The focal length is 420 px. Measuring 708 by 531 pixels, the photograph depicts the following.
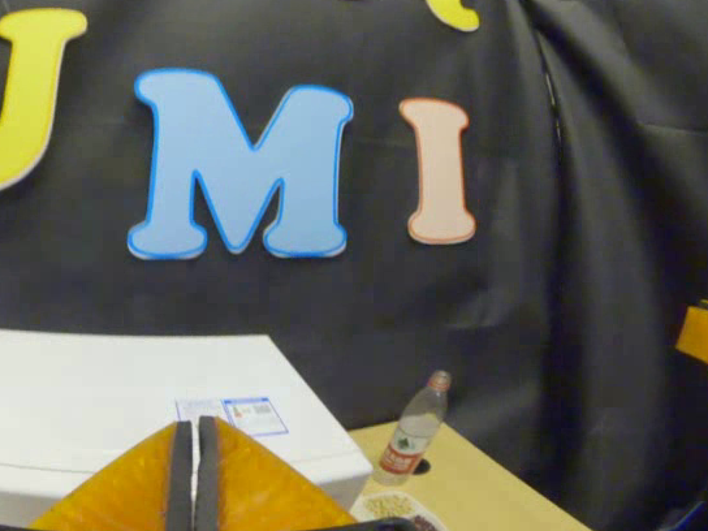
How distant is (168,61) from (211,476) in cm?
62.5

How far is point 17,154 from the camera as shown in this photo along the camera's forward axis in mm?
393

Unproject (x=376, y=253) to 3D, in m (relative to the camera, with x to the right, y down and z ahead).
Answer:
(0.042, -0.024, 0.755)

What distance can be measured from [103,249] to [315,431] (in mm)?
406

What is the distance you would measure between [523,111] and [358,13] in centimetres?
49.5

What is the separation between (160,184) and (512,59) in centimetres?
94.8

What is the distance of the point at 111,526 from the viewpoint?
69 mm

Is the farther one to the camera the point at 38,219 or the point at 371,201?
the point at 371,201

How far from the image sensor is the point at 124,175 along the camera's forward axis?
500mm

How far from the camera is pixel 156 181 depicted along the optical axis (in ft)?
1.730

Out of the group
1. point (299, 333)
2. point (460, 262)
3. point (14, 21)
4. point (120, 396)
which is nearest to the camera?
point (120, 396)

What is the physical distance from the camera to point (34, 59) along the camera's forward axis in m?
0.385

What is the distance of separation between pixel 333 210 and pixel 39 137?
47.6cm

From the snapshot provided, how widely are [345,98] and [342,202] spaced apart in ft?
0.677

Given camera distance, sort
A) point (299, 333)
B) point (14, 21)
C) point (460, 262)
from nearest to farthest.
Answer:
point (14, 21) < point (299, 333) < point (460, 262)

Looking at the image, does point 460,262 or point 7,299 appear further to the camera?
point 460,262

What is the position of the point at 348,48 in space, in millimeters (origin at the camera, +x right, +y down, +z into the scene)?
(24, -440, 678)

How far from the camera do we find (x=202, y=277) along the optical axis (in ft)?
1.935

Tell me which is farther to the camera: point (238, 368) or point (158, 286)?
point (158, 286)

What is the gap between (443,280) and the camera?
84.6cm

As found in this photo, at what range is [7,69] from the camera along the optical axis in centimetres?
36.9

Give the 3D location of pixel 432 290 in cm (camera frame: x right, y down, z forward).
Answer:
(16.3, 5.8, 83.7)

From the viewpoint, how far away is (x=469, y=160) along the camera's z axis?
0.858 m
